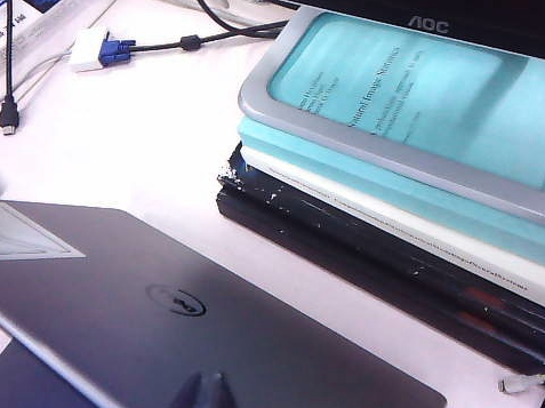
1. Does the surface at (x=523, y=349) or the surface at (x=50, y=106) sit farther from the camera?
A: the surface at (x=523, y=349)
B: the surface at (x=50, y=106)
B
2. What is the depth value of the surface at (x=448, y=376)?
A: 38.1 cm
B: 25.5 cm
A
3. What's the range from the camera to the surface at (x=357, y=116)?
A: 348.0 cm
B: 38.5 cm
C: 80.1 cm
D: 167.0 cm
B
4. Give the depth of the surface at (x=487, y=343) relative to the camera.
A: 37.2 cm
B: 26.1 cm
A
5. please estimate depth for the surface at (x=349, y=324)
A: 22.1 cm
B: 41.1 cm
B
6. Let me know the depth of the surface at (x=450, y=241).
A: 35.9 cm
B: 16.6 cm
A
